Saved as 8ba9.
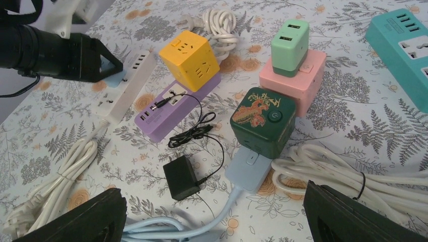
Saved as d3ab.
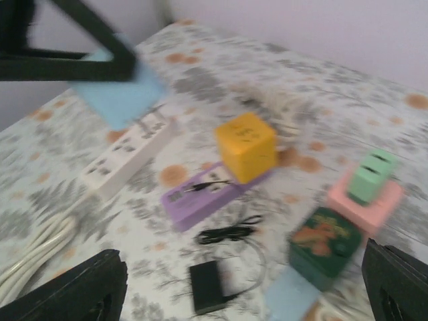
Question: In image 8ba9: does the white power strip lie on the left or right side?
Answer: Left.

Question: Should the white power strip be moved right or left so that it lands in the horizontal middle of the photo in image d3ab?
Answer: Right.

